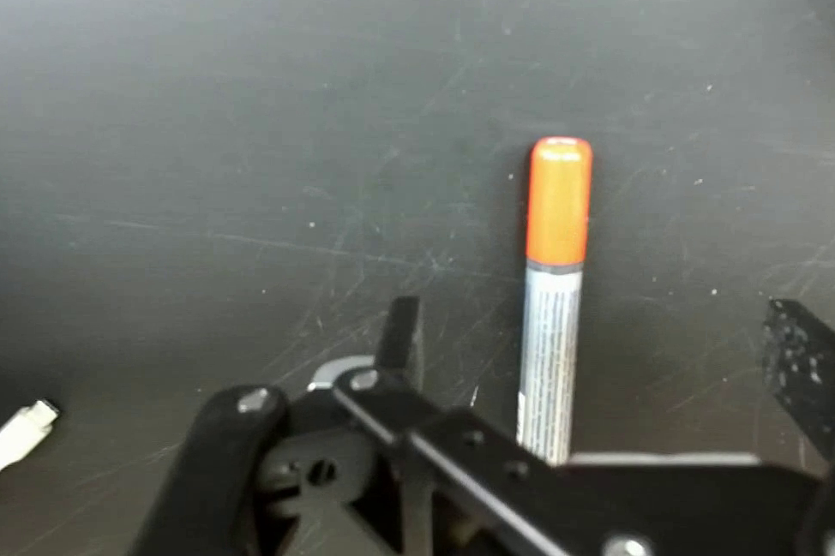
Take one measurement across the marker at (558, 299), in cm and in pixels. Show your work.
Physical span: about 1.7 cm
Edges: (526, 298), (579, 301)
Apparent span = sqrt((579 - 526)^2 + (301 - 298)^2) = 53 px
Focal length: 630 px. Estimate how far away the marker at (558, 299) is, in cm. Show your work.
Depth = focal length * physical span / apparent span = 630 * 1.7 / 53 = 20.2 cm
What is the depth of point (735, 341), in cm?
22.6
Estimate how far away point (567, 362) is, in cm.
21.1
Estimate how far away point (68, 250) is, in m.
0.20
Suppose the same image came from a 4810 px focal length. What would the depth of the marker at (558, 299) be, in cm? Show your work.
Depth = focal length * physical span / apparent span = 4810 * 1.7 / 53 = 154.3 cm
